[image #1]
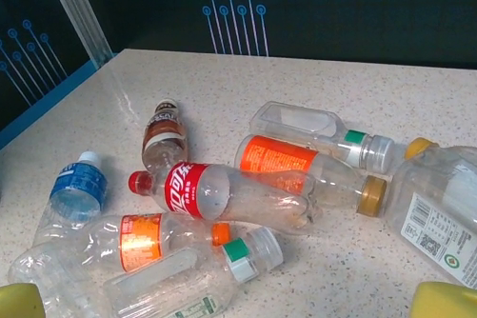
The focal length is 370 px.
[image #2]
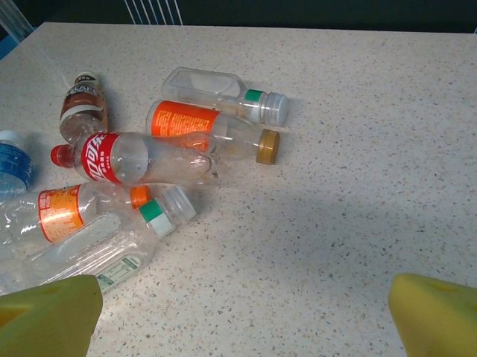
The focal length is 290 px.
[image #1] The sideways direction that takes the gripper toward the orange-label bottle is left.
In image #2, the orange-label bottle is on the left.
